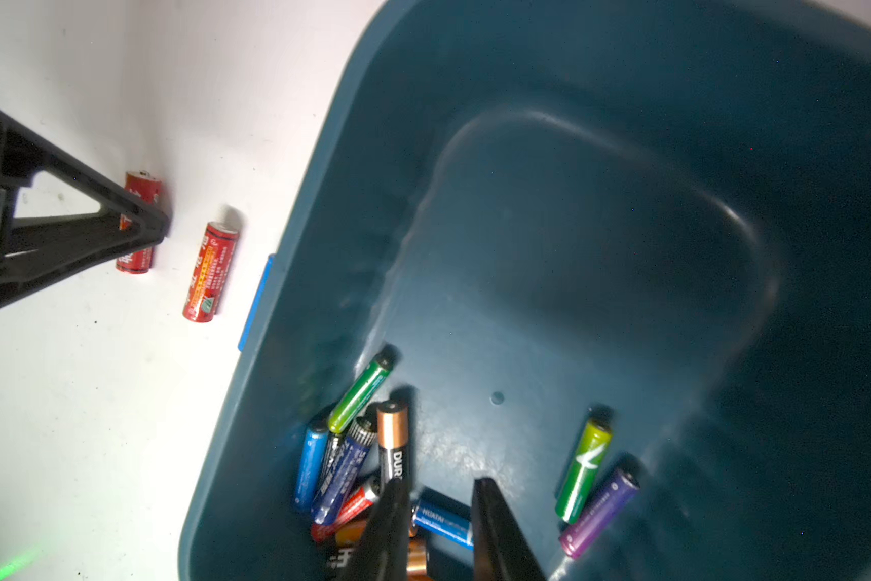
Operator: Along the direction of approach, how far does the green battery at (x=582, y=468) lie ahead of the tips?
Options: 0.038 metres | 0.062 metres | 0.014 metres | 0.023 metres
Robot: 0.038 metres
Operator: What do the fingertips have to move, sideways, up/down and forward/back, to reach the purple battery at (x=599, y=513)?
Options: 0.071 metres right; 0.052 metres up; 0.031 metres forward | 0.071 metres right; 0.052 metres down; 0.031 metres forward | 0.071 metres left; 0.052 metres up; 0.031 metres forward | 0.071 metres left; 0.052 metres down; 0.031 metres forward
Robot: 0.071 metres right; 0.052 metres down; 0.031 metres forward
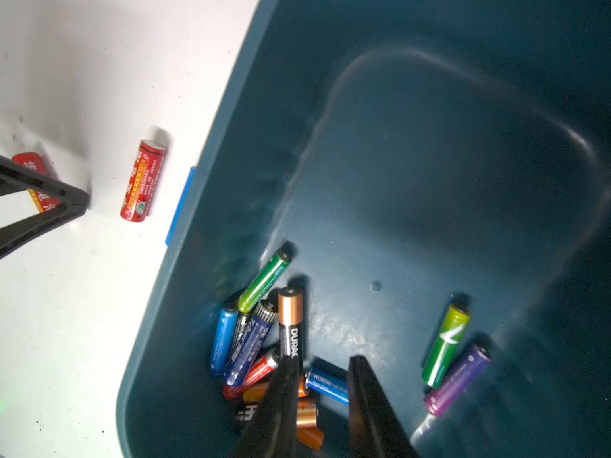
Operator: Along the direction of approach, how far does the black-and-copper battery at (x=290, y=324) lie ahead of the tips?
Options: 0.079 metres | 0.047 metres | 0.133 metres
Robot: 0.047 metres
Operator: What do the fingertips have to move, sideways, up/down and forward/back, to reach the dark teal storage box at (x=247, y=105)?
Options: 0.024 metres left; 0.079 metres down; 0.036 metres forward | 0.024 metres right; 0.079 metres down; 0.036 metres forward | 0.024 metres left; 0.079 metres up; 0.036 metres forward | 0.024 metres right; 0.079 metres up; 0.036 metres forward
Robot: 0.024 metres left; 0.079 metres up; 0.036 metres forward
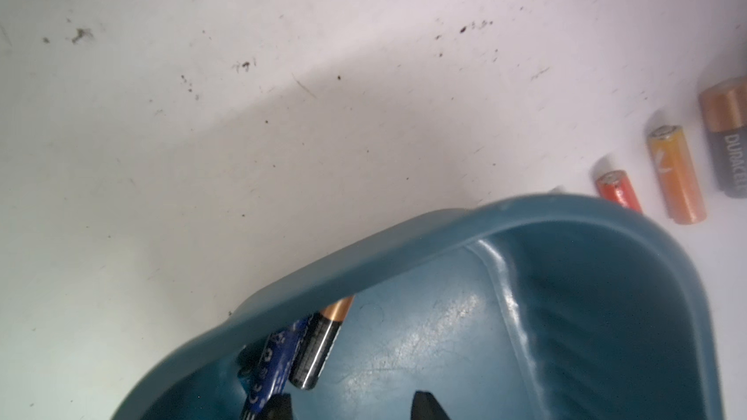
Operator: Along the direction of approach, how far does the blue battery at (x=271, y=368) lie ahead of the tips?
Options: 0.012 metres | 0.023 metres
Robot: 0.023 metres
